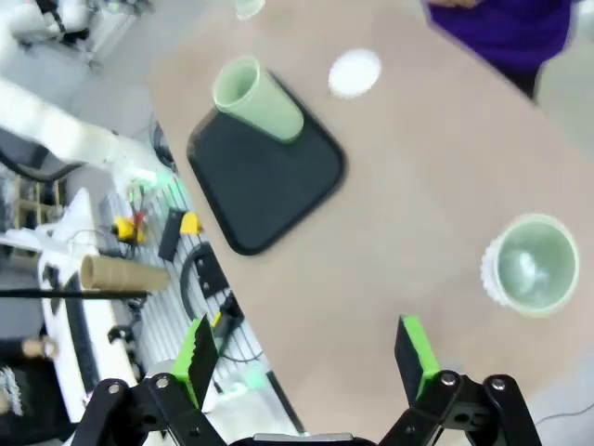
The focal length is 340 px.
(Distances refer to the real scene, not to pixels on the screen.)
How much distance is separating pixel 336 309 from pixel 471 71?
44.4 centimetres

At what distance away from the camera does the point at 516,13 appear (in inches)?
16.39

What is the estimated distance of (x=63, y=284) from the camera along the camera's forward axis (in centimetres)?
109.7

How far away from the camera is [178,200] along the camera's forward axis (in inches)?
36.38

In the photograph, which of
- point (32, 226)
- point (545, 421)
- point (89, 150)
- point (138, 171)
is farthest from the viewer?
point (32, 226)

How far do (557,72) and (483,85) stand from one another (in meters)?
1.19

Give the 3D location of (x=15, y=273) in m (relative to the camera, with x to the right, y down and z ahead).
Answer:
(-2.252, 0.309, 1.963)

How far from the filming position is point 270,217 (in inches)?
22.86

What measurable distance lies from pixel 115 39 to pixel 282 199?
407.2 cm

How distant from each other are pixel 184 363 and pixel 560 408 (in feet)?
2.07

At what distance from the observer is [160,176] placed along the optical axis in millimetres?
954

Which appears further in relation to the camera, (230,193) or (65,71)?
(65,71)

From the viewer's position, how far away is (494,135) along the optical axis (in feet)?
1.40

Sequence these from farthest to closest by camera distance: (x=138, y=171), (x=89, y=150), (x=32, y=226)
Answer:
(x=32, y=226) → (x=138, y=171) → (x=89, y=150)

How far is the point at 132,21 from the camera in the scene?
302.0 cm

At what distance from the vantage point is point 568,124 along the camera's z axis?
104.8cm

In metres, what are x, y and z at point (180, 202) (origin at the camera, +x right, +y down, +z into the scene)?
(-0.342, -0.093, 0.920)

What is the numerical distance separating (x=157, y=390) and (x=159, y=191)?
3.199 feet

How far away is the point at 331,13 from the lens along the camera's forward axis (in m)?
0.60

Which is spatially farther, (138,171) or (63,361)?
(63,361)

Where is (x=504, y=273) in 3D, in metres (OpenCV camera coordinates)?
(0.276, 0.053, 0.394)

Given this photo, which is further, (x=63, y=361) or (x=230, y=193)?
(x=63, y=361)

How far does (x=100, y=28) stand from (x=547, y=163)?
438.7 centimetres
